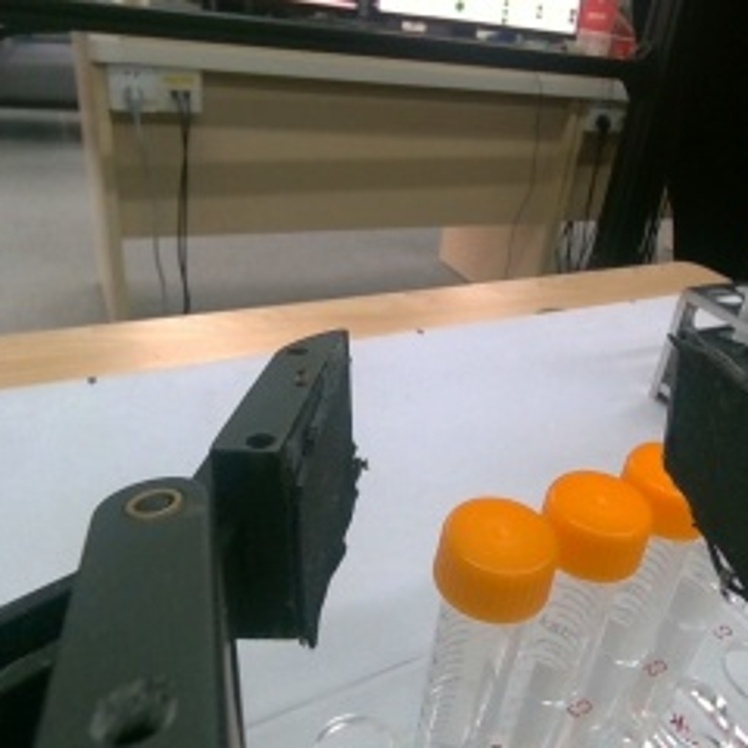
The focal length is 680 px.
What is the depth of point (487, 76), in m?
1.570
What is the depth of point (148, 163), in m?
1.389
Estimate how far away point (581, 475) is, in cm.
13.6
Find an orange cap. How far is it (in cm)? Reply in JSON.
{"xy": [493, 562], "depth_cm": 11.3}
